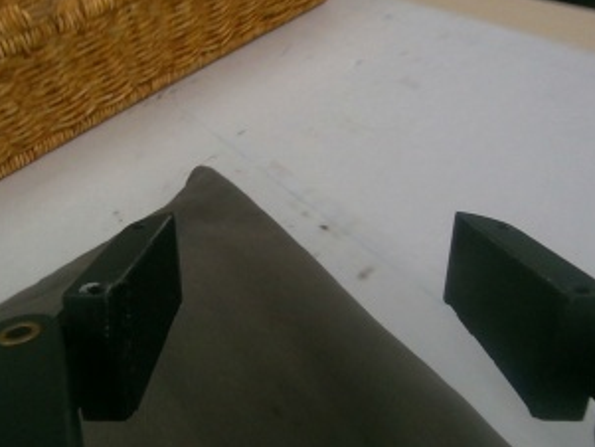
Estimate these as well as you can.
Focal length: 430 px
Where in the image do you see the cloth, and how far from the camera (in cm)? (271, 357), 16.4 cm
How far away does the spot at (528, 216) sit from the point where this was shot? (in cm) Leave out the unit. 19.6
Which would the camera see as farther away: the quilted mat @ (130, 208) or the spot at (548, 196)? Quilted mat not visible
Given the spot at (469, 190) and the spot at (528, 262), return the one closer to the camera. spot at (528, 262)
